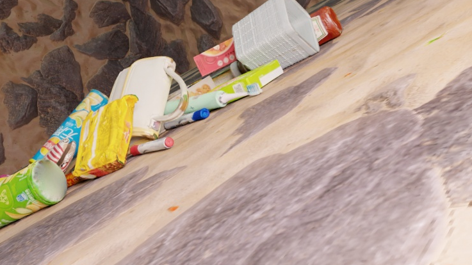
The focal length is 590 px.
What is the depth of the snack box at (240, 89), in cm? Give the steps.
Opposite edges: (187, 111), (283, 70)
Physical size across the line of sight: about 17.0 cm
Size in pixels = sqrt((283 - 187)^2 + (111 - 70)^2) = 104 px
Depth = focal length * physical size / size in pixels = 590 * 17.0 / 104 = 96.4 cm
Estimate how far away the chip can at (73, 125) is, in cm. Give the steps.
Opposite edges: (96, 89), (32, 162)
Physical size across the line of sight: about 20.6 cm
Size in pixels = sqrt((96 - 32)^2 + (162 - 89)^2) = 97 px
Depth = focal length * physical size / size in pixels = 590 * 20.6 / 97 = 125.3 cm
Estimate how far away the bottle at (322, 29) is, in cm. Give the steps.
Opposite edges: (237, 70), (334, 10)
Physical size across the line of sight: about 20.2 cm
Size in pixels = sqrt((334 - 237)^2 + (70 - 10)^2) = 114 px
Depth = focal length * physical size / size in pixels = 590 * 20.2 / 114 = 104.5 cm
